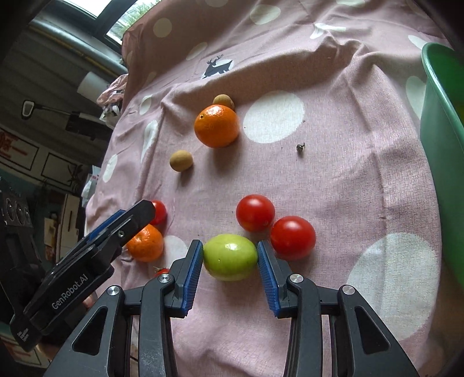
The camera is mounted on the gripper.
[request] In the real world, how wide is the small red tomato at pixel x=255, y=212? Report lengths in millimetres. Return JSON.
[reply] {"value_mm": 28}
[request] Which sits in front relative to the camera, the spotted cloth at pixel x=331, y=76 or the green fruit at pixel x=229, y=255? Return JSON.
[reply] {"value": "green fruit"}
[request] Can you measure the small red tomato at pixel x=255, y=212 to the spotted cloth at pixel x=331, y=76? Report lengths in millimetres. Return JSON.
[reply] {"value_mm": 159}
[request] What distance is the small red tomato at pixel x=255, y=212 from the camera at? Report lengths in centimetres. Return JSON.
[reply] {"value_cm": 12.0}
